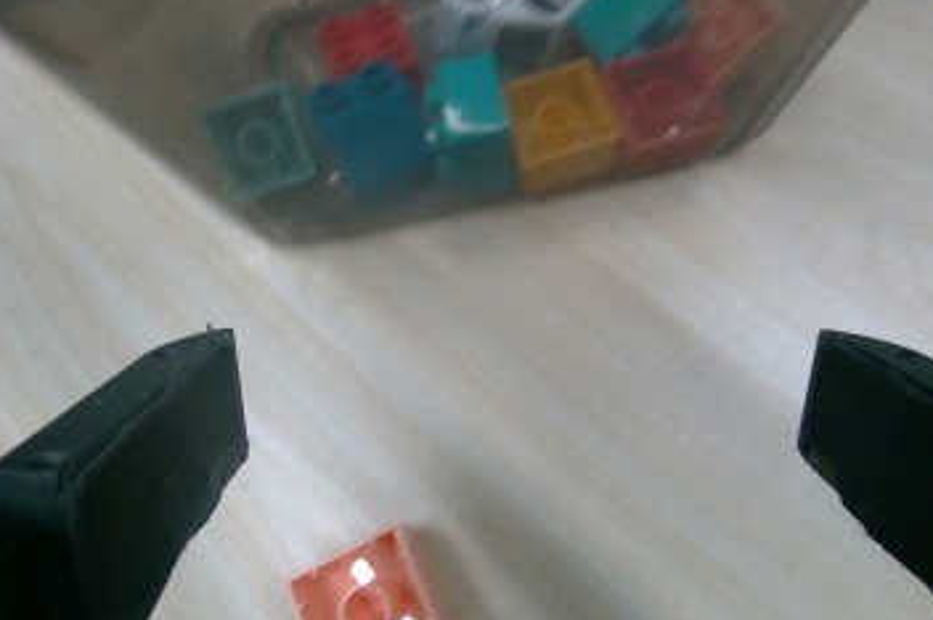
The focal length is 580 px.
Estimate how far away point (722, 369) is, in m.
0.177
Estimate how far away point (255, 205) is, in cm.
17.1
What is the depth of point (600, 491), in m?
0.168
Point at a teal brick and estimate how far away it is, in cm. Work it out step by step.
Position in the image: (489, 162)
Opposite edges: (432, 131), (508, 120)
Apparent span = √((508 − 432)² + (131 − 120)²) = 77 px
Real span ≈ 2.3 cm
Distance from the camera = focal length × real span ÷ apparent span = 580 × 2.3 ÷ 77 = 17.3 cm
